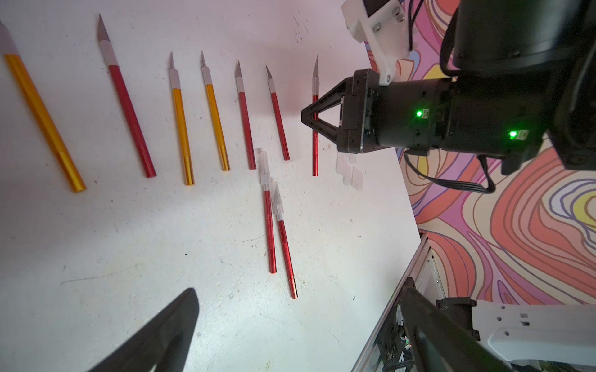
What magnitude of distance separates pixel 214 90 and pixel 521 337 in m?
0.509

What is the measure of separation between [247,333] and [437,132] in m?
0.260

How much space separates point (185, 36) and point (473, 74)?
27.8cm

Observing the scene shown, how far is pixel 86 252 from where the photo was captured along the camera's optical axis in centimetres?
15.0

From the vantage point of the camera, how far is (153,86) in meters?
0.200

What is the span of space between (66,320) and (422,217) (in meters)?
0.749

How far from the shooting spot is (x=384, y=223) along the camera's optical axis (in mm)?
473

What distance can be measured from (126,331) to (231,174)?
0.151 meters

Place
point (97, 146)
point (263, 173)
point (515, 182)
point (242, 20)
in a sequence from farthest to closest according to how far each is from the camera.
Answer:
point (515, 182), point (242, 20), point (263, 173), point (97, 146)

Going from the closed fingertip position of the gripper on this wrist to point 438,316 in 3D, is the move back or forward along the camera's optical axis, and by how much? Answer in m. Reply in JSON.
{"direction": "back", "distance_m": 0.020}

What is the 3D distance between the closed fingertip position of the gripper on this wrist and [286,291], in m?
0.185

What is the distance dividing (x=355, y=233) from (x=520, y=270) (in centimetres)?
49.3

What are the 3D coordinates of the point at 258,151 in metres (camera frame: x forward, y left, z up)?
(0.272, 0.053, 0.039)

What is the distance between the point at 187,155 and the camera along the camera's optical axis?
0.205m

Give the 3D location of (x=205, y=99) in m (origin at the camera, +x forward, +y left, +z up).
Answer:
(0.233, 0.105, 0.087)

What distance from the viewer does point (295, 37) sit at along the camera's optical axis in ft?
1.220

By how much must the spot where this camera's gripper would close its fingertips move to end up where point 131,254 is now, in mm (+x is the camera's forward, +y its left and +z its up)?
(72, 135, -3)

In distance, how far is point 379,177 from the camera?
50.0cm

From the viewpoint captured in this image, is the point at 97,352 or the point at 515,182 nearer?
the point at 97,352

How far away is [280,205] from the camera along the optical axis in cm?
27.1

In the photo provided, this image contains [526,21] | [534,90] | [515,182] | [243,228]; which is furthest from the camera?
[515,182]

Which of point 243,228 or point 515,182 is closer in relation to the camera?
point 243,228

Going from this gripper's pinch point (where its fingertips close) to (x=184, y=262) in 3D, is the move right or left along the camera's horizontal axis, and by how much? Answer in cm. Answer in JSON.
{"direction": "left", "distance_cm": 10.5}

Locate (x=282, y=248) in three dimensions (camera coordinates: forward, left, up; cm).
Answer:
(26.9, 2.1, -8.0)

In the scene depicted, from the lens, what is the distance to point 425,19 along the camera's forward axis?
540 millimetres

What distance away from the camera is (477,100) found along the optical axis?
15.9cm
